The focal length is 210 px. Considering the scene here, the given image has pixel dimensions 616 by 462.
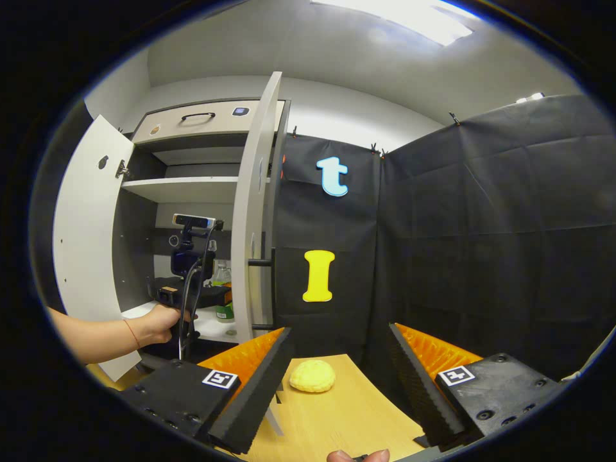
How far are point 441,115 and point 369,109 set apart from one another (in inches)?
55.79

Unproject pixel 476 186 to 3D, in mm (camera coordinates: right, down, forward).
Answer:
(671, -216, 609)

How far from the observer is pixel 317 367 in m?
0.629

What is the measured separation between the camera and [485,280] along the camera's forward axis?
0.530 m

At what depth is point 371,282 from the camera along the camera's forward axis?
1226mm

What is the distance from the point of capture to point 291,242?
115.5 cm

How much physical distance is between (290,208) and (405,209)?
2.144 ft

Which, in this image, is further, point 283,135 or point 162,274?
point 162,274

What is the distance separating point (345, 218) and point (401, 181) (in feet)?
1.416

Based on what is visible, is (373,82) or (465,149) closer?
(465,149)

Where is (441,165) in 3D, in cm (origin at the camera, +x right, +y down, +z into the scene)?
(64.0, -37.8, 80.8)

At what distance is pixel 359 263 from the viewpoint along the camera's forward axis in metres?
1.225

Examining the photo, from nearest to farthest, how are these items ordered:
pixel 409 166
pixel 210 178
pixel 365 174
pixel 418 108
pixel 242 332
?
pixel 242 332 < pixel 210 178 < pixel 409 166 < pixel 365 174 < pixel 418 108

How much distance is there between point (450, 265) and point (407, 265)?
282 millimetres

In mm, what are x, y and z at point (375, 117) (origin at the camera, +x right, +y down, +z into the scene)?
(758, -1563, 2033)

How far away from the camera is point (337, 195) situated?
123.0 centimetres

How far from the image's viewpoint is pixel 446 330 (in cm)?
64.3

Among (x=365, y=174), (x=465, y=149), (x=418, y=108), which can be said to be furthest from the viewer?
(x=418, y=108)

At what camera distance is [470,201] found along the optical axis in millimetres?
639

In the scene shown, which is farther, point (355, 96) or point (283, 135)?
point (355, 96)

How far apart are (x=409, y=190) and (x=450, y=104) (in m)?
2.540

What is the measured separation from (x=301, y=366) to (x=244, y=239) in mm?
727

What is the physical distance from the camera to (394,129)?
2.079 m
